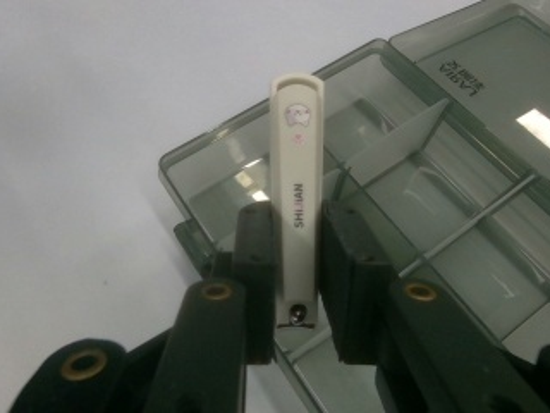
What depth would a depth sensor at the camera report for the point at (112,179)? Use a full sentence.
From the lens, the point at (112,179) is about 7.9 in away.
Can you tell how far the point at (370,69) is from the camera? Use a full sentence.
Measured from the camera, the point at (370,69) is 8.0 in away.
How far is the point at (439,21) from me, looking through this camera? Use a full sentence.
The range from the camera to the point at (439,21) is 8.5 in.
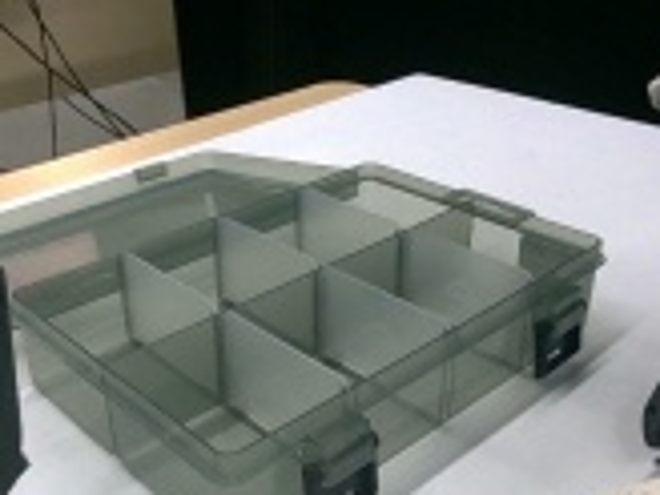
What depth would a depth sensor at the camera report for the point at (400,392)? Use a full sentence.
From the lens, the point at (400,392) is about 11.1 in away.
Can you tell how far the point at (146,175) is from the camera? Use a full sentence.
Measured from the camera, the point at (146,175) is 20.2 in away.
How far is the point at (537,267) from me, looking through this camera? Use a full sentence.
The range from the camera to the point at (537,267) is 13.8 in.
